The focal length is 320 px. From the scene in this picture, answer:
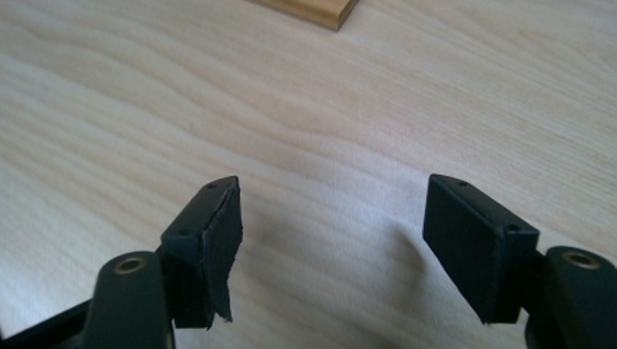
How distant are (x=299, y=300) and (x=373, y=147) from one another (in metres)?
0.064

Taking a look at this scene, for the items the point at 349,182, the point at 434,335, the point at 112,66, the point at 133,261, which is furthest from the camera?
the point at 112,66

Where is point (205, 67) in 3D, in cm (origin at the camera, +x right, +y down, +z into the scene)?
(-4.7, -4.9, 14.6)

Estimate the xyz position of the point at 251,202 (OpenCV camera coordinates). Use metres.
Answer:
(-0.021, 0.011, 0.116)

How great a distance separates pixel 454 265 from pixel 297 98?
0.301ft

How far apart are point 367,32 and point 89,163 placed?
0.453 feet

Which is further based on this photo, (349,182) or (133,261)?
(349,182)

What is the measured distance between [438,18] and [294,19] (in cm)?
7.5

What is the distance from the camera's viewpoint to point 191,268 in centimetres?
6.3

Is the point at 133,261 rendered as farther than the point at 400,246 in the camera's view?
No

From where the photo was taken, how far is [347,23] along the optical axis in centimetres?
16.1

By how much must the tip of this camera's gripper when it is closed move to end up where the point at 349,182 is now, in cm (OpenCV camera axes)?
(0.7, -0.3, 0.8)

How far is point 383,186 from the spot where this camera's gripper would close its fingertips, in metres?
0.021

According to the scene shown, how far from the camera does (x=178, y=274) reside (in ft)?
0.208

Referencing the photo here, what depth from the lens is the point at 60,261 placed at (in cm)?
10.5

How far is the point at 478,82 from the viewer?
14.5 centimetres

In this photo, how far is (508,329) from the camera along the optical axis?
0.094 meters

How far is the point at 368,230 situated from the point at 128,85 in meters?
0.121

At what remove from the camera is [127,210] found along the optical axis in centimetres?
11.4

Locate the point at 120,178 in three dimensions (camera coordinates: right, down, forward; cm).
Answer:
(-7.1, 0.2, 11.9)

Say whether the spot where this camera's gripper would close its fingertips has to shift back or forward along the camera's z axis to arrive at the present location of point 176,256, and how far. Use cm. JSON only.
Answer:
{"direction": "back", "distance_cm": 5.0}

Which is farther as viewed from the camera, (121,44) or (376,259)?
(121,44)

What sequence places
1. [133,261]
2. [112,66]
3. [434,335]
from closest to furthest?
[133,261]
[434,335]
[112,66]

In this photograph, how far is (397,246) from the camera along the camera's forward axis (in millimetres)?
109

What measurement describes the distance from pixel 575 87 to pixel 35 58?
250 millimetres

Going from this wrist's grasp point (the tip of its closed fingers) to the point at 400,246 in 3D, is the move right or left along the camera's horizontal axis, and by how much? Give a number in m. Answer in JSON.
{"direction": "right", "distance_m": 0.023}

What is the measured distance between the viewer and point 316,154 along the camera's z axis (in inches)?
4.95
